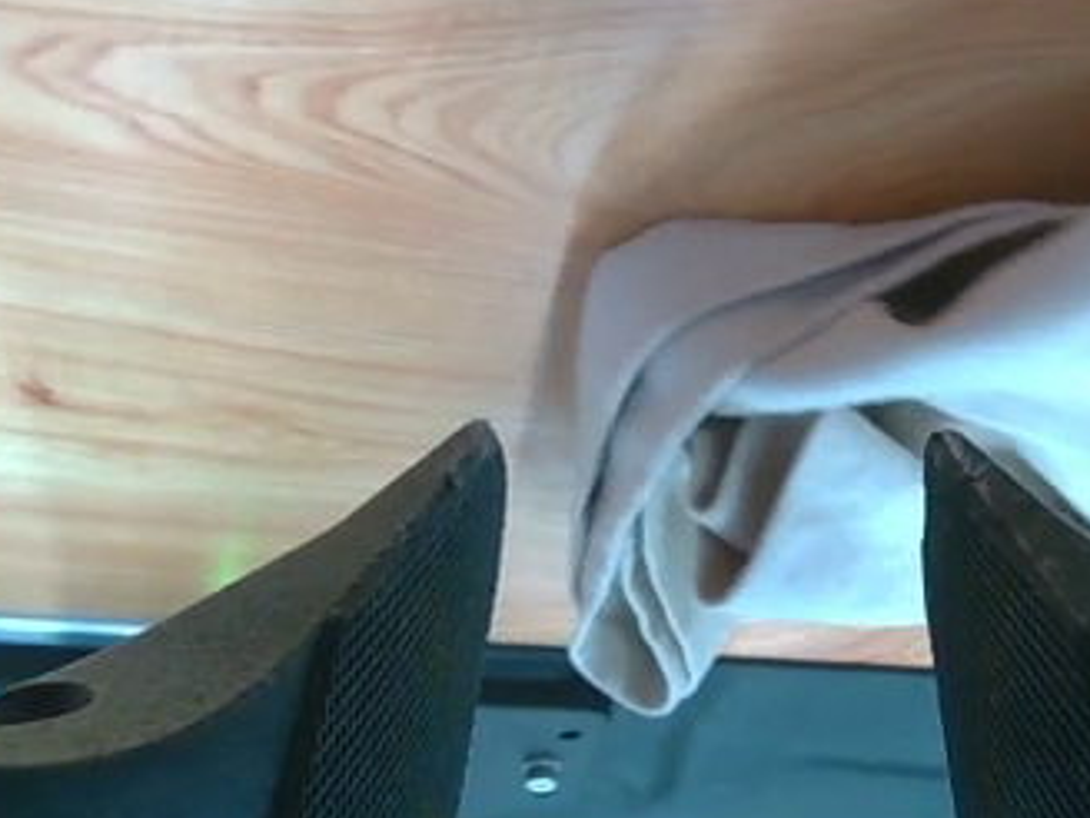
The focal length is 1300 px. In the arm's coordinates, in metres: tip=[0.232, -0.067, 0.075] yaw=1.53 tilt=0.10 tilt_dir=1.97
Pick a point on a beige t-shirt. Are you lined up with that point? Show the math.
Beige t-shirt: pixel (699, 510)
Spot straight below the gripper: (675, 93)
Offset right in the picture ~ 0.001 m
Offset up in the picture ~ -0.071 m
Picture right, in the arm's axes = (cos(yaw), sin(yaw)) = (cos(1.53), sin(1.53)) = (0.041, 0.999)
Picture up, in the arm's axes = (-sin(yaw), cos(yaw)) = (-0.999, 0.041)
Move = offset right * picture right + offset up * picture up = 0.001 * (0.041, 0.999) + (-0.071) * (-0.999, 0.041) = (0.071, -0.002) m
Goal = tip + move = (0.232, -0.067) + (0.071, -0.002) = (0.303, -0.069) m
Length of the move = sqrt(0.071**2 + (-0.002)**2) = 0.071 m
Lined up (within 0.02 m)? 0.071 >= 0.02, so no
